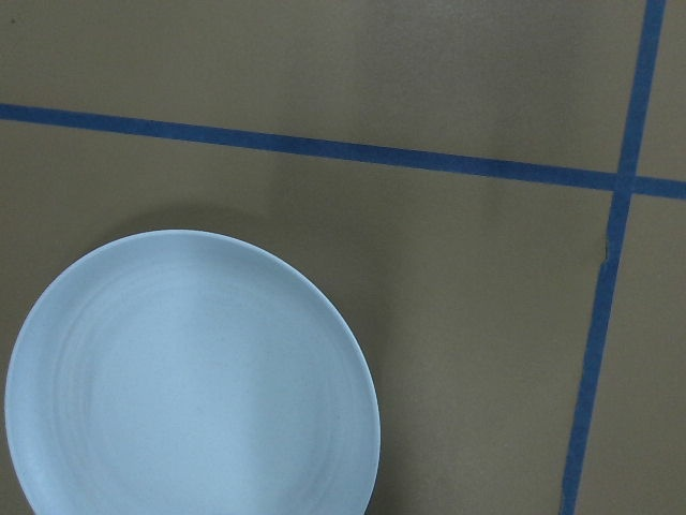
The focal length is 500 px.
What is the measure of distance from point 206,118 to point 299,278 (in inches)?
4.53

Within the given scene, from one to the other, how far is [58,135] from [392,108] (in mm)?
210

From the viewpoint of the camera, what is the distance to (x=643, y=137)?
0.901ft

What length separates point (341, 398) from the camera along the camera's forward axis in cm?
29.0

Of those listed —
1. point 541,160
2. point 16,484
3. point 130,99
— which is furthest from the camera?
point 16,484

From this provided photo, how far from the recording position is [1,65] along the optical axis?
31.3 centimetres

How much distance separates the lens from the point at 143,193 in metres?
0.310

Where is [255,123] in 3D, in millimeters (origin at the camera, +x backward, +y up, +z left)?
(-298, 79, 53)

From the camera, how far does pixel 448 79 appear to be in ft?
0.932

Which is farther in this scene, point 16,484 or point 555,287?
point 16,484

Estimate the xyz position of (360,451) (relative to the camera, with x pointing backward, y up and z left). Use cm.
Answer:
(-28.4, -11.2, -0.9)

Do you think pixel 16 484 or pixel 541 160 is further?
pixel 16 484

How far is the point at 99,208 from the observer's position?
31.4 centimetres

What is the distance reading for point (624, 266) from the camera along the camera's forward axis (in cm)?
28.0

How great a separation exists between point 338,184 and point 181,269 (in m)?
0.107

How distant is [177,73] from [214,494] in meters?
0.260

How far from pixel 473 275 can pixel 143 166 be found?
212 mm

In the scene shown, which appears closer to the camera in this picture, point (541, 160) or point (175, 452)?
point (541, 160)

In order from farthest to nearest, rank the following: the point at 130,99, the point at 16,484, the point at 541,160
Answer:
1. the point at 16,484
2. the point at 130,99
3. the point at 541,160

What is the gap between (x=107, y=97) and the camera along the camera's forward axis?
1.006ft

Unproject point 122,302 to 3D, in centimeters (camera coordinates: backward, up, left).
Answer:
(-30.5, -2.8, 13.7)

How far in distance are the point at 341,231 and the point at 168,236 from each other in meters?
0.100

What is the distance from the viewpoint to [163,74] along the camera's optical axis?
11.89 inches
